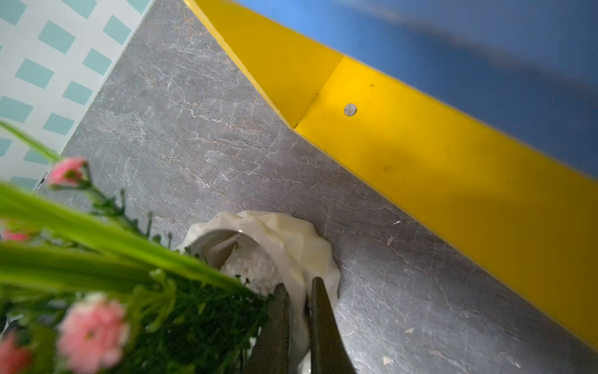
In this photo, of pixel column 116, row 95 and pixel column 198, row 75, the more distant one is pixel column 116, row 95.
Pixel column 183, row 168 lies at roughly 224 mm from the camera.
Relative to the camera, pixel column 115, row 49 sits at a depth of 356 mm.
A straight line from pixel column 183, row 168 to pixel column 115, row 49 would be 300 mm long.
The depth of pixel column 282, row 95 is 145 mm.
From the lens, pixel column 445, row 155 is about 138 mm away.
